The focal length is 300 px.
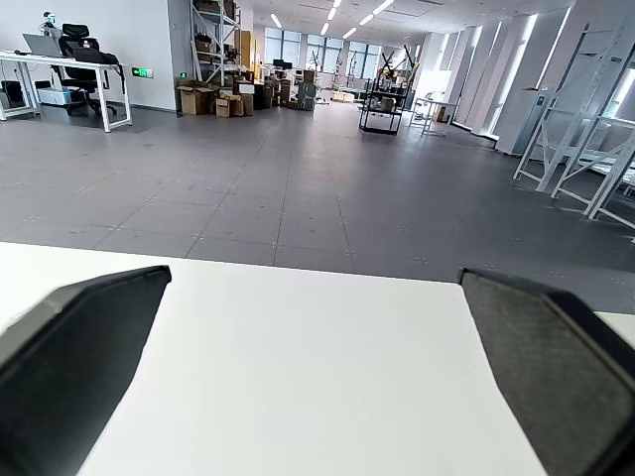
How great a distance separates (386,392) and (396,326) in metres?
0.099

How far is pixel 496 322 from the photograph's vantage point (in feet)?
0.258

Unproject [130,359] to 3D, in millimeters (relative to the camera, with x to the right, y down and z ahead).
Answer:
(-49, 28, 79)

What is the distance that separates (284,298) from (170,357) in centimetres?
14.7

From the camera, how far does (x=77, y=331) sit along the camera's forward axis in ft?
0.199

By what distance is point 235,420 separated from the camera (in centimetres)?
25.4

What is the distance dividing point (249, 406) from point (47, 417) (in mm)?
239

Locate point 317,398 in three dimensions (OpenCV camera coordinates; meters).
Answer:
(0.000, 0.134, 0.282)

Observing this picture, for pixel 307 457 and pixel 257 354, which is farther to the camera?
pixel 257 354

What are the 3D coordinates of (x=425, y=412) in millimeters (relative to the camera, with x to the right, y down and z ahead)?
(102, 148, 284)

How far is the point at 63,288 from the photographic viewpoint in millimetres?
65

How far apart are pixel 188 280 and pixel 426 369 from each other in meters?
0.311

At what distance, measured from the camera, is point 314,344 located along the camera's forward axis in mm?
336

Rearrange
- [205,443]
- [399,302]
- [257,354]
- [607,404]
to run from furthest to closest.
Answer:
[399,302] → [257,354] → [205,443] → [607,404]

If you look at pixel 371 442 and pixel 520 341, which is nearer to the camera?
pixel 520 341

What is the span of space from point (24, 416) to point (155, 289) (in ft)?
0.148

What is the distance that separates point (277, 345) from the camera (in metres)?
0.328

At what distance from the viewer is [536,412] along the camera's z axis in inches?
2.58

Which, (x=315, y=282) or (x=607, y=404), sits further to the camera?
(x=315, y=282)

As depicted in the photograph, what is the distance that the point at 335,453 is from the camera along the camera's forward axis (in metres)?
0.243

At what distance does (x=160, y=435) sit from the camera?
0.236 m

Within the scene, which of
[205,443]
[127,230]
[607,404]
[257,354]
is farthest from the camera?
[127,230]

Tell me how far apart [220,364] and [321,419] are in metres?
0.111
